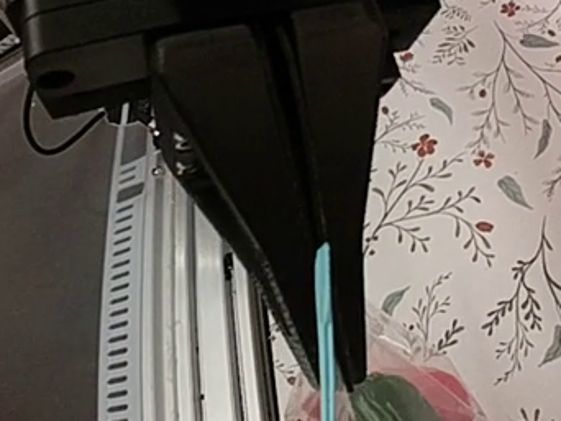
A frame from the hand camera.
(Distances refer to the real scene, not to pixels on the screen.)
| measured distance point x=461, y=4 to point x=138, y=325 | 38.6 centimeters |
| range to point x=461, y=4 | 46.1 centimeters |
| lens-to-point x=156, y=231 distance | 44.9 centimeters |
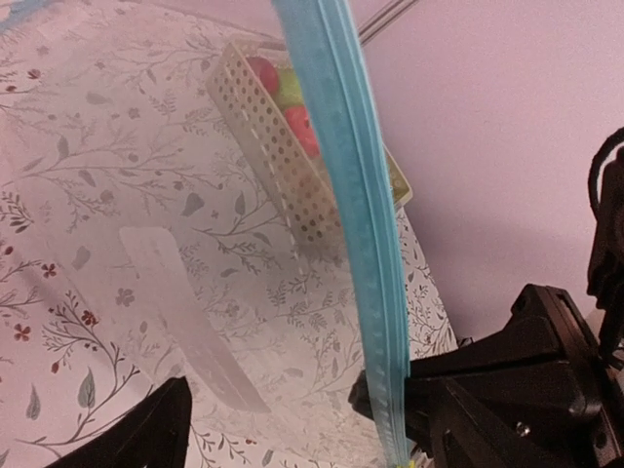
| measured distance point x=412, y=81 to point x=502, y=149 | 24.7 centimeters |
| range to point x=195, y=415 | 24.0 centimeters |
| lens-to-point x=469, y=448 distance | 6.5 centimeters |
